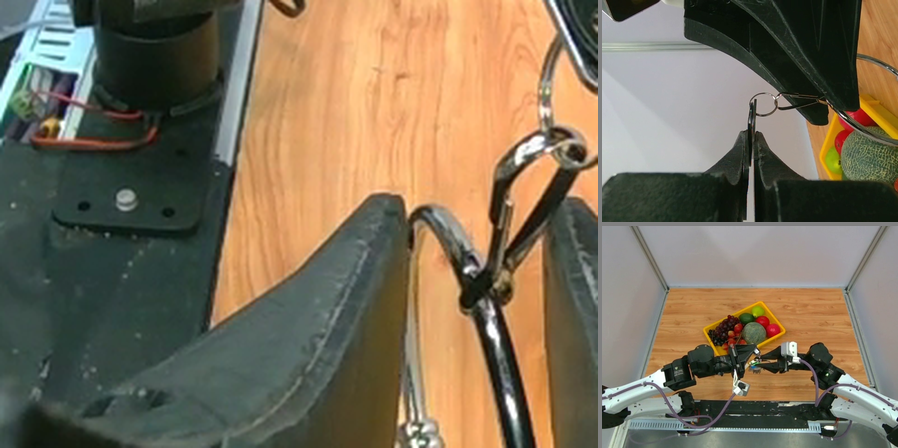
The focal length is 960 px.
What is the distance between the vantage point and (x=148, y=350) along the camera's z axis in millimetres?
457

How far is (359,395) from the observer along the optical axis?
0.097 m

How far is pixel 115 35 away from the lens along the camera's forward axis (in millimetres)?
484

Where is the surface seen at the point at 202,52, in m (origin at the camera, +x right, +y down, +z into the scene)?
(-0.047, -0.089, 0.505)

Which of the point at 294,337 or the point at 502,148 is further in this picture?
the point at 502,148

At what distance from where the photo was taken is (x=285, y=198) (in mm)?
515

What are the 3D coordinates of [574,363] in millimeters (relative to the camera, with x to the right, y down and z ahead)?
(28, 14, 97)

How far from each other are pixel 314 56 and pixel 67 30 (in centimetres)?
14.2

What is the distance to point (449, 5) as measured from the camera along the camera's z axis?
2.014ft

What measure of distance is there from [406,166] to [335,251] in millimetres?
415

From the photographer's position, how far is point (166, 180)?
508 mm

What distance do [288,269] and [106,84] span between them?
0.453 ft

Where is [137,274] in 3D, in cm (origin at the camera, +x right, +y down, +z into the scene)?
(-7.2, 2.2, 47.9)

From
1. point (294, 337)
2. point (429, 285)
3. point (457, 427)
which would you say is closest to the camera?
point (294, 337)

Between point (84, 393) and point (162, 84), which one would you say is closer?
point (84, 393)

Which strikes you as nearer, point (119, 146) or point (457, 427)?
point (457, 427)

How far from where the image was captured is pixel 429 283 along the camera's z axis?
0.483m

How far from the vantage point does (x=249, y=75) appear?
1.862ft

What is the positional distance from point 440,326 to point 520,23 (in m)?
0.238

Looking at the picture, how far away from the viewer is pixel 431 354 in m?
0.459

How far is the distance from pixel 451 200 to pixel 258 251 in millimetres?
106

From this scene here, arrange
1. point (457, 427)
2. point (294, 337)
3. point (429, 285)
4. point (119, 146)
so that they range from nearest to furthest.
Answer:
point (294, 337), point (457, 427), point (429, 285), point (119, 146)

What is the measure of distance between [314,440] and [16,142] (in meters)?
0.478
